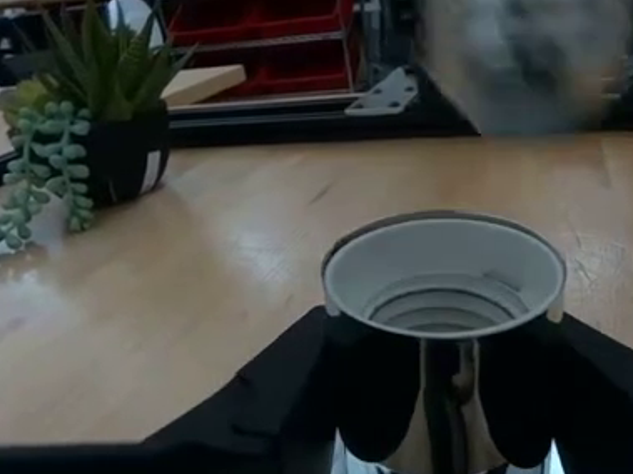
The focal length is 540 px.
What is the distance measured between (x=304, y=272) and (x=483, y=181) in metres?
0.132

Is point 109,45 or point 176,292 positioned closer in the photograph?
point 176,292

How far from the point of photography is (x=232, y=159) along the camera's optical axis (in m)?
0.446

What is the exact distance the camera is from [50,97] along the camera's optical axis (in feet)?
1.202

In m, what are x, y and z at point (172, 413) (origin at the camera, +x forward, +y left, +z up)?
(0.189, 0.047, -0.059)

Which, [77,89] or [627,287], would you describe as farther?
[77,89]

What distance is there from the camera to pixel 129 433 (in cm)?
18.4

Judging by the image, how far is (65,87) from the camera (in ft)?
1.179

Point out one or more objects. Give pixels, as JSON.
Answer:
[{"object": "chrome socket", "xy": [441, 287]}]

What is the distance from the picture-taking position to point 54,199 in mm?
409

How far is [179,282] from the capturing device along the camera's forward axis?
27.1 centimetres

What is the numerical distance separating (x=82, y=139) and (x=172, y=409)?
223 millimetres

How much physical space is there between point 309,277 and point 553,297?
17.8cm

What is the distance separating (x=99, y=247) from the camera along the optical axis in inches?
12.92

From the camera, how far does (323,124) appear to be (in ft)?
1.454

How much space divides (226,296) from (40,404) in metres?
0.080

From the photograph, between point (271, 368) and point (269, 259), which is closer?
point (271, 368)

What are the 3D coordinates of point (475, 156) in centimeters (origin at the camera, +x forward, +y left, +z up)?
(36.0, -10.9, 5.5)
